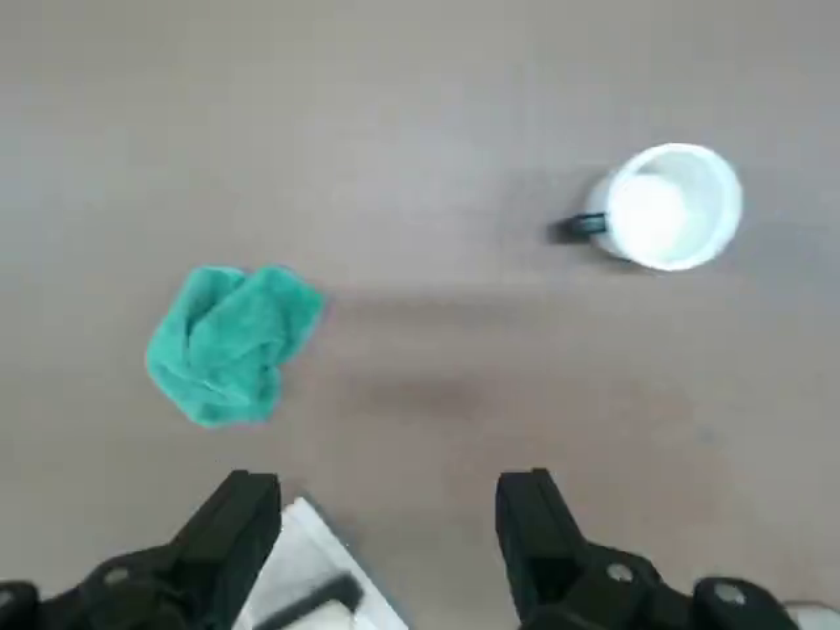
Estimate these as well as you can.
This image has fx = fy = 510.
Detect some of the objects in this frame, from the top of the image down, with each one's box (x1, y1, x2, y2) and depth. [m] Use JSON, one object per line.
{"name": "white mug", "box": [560, 143, 743, 272], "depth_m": 0.449}
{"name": "green cloth", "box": [147, 266, 324, 427], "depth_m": 0.443}

